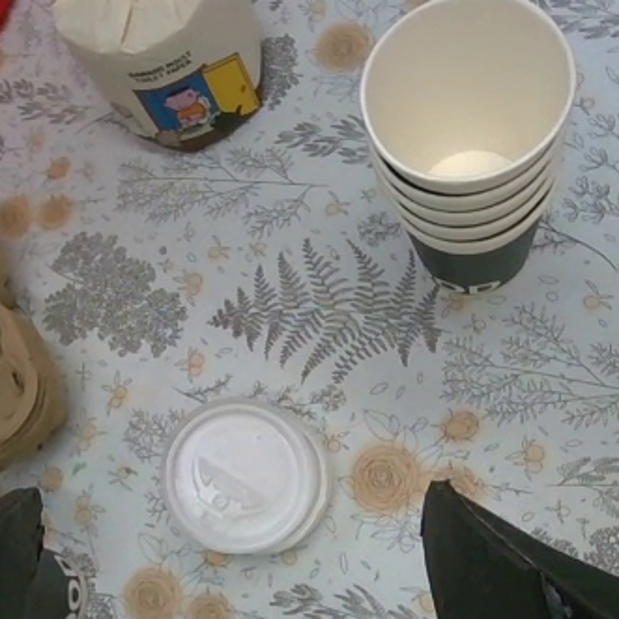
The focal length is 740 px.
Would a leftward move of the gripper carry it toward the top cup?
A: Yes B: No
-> B
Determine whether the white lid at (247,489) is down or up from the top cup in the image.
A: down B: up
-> A
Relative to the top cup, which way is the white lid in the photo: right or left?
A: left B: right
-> A
